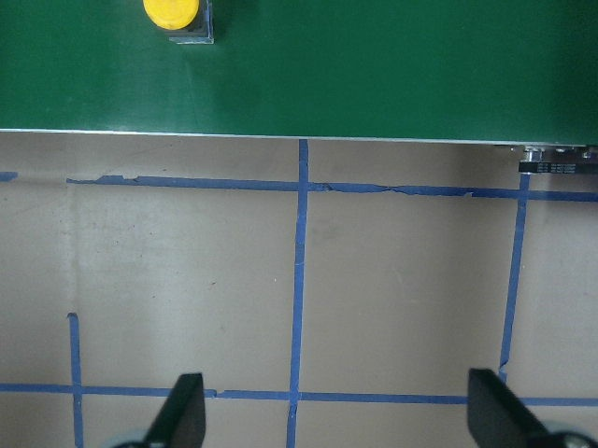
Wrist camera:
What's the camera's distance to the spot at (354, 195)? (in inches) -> It's about 18.4 inches away.
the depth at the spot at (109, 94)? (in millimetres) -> Around 373 millimetres.
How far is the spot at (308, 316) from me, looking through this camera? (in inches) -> That's 19.3 inches.
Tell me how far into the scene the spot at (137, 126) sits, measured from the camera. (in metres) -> It's roughly 0.378 metres from the lens.
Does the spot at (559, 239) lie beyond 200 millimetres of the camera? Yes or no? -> yes
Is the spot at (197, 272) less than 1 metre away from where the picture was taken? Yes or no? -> yes
